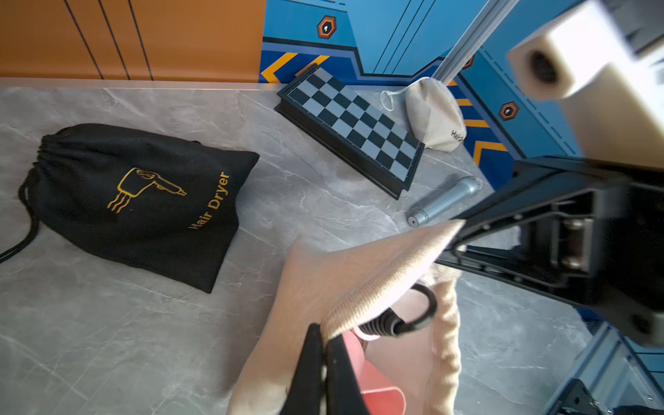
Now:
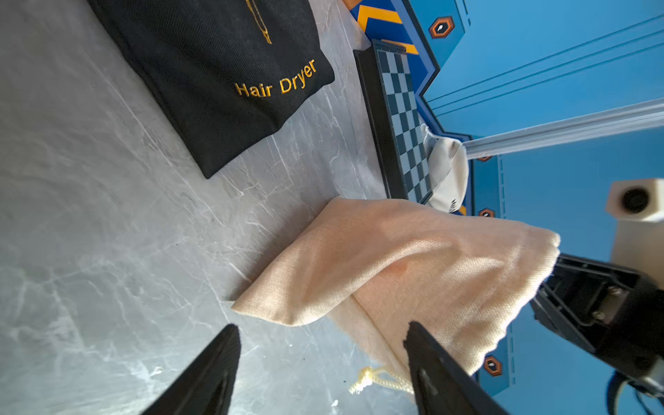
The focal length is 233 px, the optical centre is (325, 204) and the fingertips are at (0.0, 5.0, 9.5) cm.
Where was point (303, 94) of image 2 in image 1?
[232, 195]
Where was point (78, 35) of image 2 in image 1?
[104, 273]
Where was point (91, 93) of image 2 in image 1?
[124, 297]
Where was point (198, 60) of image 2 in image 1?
[158, 235]
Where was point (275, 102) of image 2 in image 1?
[218, 216]
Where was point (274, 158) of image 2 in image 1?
[251, 241]
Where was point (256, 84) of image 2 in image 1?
[198, 218]
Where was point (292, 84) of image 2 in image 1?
[218, 199]
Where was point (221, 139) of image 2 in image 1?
[203, 264]
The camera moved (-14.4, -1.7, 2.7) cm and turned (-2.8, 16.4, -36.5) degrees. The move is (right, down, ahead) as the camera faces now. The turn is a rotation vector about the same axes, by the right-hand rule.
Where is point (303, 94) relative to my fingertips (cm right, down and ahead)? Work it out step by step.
Same point in image 1: (232, 195)
Lens distortion: small
With the camera's turn undone = (232, 195) rotated by (2.8, -16.4, 36.5) degrees = (179, 96)
Shift in x = 179 - 303 = -124 px
Pixels from centre = 179 - 325 = -146 px
Depth = (focal length * move right - pixels from centre * move ahead) / shift = (233 * (-14.4) - (-146) * 2.7) / (-124) = (-3355.2 - (-394.2)) / (-124) = -2961 / (-124) = 23.9 cm
Right of the camera ≈ -2.2 cm
Down from the camera ≈ -10.6 cm
From the fingertips = (right, down, depth) - fingertips = (-2.2, -10.6, 23.9) - (0.0, 5.0, 9.5) = (-2.2, -15.6, 14.4) cm
Between the fingers? no
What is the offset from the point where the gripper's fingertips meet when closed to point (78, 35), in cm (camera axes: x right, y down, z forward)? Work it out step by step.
Same point in image 1: (104, 273)
Lens distortion: small
With the camera's turn undone = (104, 273) rotated by (2.8, -16.4, 36.5) degrees = (-68, 52)
Shift in x = -68 - 78 = -146 px
Pixels from centre = -68 - 325 = -393 px
Depth = (focal length * move right - pixels from centre * move ahead) / shift = (233 * (-14.4) - (-393) * 2.7) / (-146) = (-3355.2 - (-1061.1)) / (-146) = -2294.1 / (-146) = 15.7 cm
Right of the camera ≈ -16.7 cm
Down from the camera ≈ -10.7 cm
From the fingertips = (right, down, depth) - fingertips = (-16.7, -10.7, 15.7) - (0.0, 5.0, 9.5) = (-16.7, -15.7, 6.2) cm
Between the fingers? no
